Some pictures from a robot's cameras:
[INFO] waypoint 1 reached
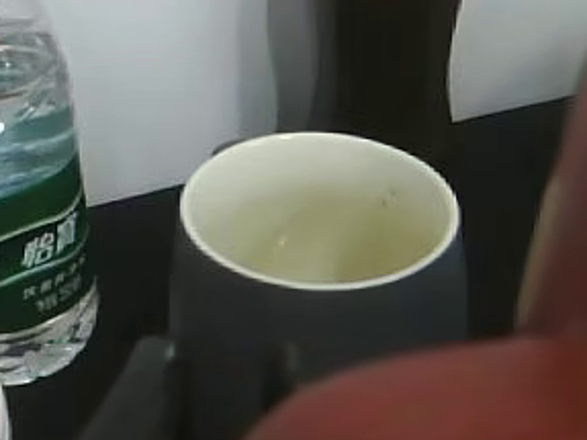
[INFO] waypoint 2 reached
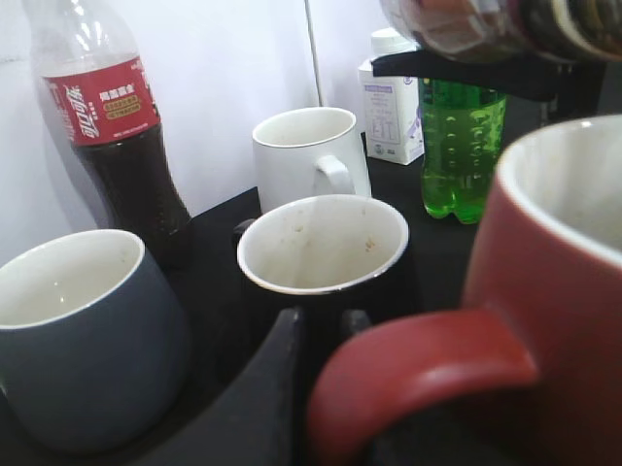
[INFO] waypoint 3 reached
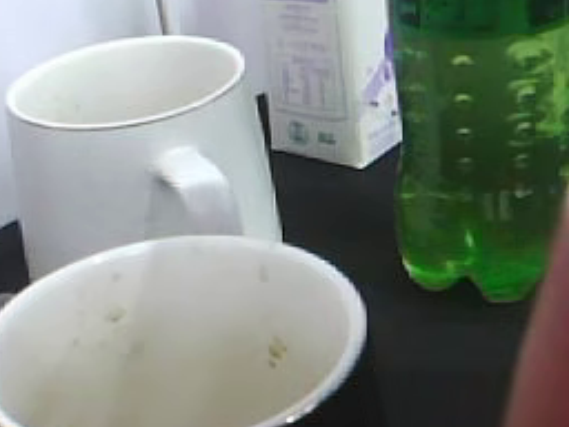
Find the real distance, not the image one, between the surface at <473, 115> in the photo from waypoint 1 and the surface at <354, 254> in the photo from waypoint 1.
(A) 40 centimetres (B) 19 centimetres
(B) 19 centimetres
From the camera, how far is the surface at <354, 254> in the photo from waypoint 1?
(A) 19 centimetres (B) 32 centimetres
(B) 32 centimetres
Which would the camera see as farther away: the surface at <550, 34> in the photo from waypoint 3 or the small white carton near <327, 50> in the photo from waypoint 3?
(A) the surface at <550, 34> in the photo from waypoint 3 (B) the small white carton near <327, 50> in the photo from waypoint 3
(B) the small white carton near <327, 50> in the photo from waypoint 3
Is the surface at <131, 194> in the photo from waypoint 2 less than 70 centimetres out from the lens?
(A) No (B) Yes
(B) Yes
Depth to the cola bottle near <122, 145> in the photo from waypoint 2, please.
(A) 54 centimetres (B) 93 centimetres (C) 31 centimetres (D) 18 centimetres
(C) 31 centimetres
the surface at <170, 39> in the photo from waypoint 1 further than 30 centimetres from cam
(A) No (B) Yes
(B) Yes
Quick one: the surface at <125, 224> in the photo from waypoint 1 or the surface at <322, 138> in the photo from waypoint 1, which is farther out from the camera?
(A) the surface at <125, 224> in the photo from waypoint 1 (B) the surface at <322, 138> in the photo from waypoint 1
(A) the surface at <125, 224> in the photo from waypoint 1
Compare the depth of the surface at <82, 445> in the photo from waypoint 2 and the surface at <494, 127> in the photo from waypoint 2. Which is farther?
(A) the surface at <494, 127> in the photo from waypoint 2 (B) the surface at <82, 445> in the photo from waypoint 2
(A) the surface at <494, 127> in the photo from waypoint 2
